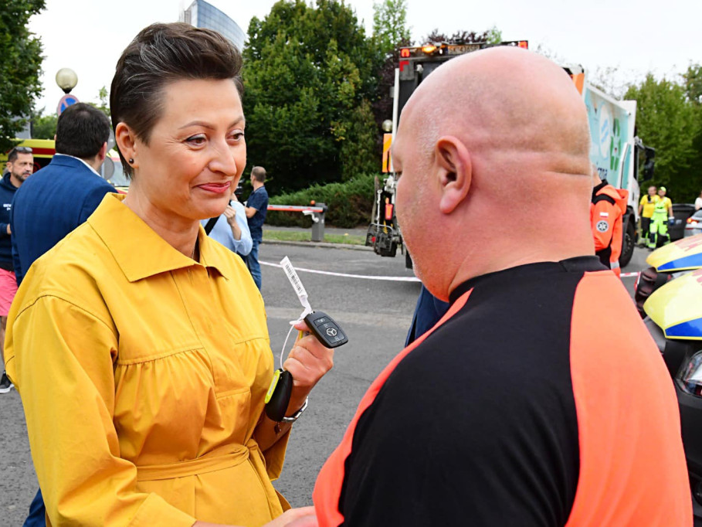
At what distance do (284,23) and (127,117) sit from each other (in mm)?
38465

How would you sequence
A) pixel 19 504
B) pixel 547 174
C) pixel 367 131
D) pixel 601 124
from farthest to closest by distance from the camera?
pixel 367 131
pixel 601 124
pixel 19 504
pixel 547 174

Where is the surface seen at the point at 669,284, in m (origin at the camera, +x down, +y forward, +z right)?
(0.13, 4.29, 1.95)

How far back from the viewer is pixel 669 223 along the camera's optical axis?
22655 millimetres

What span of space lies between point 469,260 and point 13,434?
14.9 feet

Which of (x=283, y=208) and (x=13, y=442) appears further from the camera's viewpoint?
(x=283, y=208)

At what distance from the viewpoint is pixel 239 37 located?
33.1 meters

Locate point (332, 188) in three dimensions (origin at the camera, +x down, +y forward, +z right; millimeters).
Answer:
(-3202, 29771, -798)

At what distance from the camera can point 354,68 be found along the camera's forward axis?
1401 inches

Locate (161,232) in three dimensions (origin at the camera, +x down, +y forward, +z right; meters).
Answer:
(-0.08, 1.83, -0.50)

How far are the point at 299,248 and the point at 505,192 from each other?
58.6 ft

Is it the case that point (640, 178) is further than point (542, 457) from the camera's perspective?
Yes

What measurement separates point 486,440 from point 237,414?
101 centimetres

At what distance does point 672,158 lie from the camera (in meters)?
36.9

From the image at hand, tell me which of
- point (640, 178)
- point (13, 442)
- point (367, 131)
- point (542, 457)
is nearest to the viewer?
point (542, 457)

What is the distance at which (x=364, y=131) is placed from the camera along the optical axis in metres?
34.4

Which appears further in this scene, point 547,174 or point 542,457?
point 547,174

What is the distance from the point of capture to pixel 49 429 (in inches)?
56.9

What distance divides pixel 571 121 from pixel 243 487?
1.20 metres

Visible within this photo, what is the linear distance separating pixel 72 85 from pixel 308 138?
2424cm

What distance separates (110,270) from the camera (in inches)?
63.7

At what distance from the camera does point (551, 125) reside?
107cm

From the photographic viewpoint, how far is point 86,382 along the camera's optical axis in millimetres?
1449
